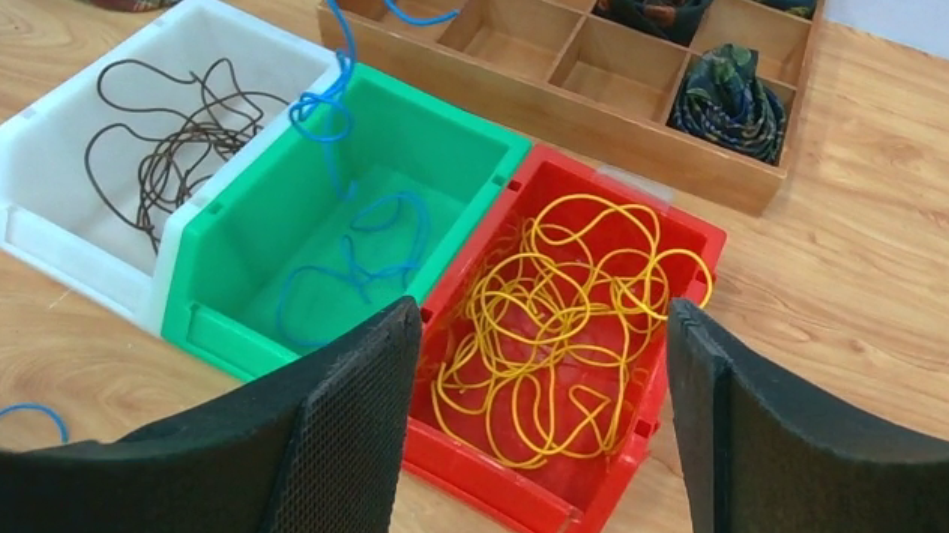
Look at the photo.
1. Fingertips to the white bin at (53, 225), what's the distance?
About 0.333 m.
